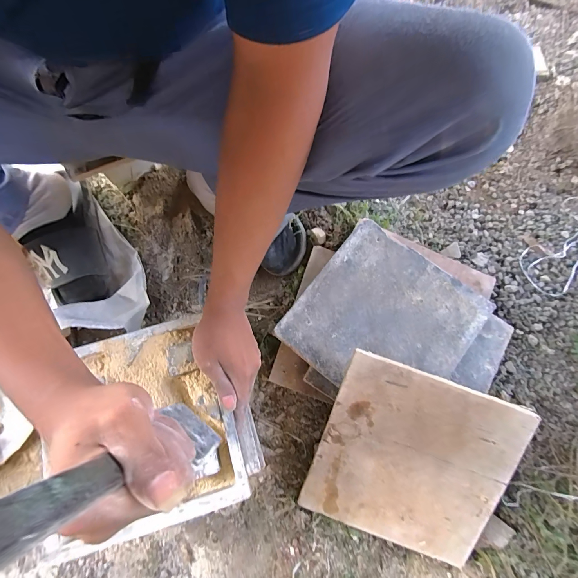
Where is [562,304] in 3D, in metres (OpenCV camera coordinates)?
(0.470, 0.026, 0.527)

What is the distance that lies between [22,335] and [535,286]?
0.70 metres

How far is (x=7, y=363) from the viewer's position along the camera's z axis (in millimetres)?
210

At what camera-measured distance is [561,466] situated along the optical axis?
0.46 meters

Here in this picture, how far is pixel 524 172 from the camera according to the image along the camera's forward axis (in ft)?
2.00

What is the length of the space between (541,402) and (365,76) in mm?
562

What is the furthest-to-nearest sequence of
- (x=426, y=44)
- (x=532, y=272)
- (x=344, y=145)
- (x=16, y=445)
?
(x=532, y=272)
(x=16, y=445)
(x=344, y=145)
(x=426, y=44)

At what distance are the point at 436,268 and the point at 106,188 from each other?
61.1 centimetres

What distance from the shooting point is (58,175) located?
0.53 metres

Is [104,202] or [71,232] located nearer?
[71,232]

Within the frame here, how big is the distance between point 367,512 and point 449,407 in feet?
0.63

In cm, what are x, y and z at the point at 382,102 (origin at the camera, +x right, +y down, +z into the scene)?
(7.6, -15.2, 24.9)

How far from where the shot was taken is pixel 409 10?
24.7 cm

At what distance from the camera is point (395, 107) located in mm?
244

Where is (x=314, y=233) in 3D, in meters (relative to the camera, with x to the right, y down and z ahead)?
(0.046, -0.102, 0.563)

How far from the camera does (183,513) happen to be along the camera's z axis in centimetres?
34.4

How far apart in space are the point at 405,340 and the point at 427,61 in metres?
0.35

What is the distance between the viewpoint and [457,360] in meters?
0.46

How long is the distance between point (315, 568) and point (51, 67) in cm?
68.8

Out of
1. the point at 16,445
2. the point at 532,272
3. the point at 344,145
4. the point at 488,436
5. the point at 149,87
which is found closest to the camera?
the point at 344,145

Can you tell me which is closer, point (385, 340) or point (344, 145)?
point (344, 145)

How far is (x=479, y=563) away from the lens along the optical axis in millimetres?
436
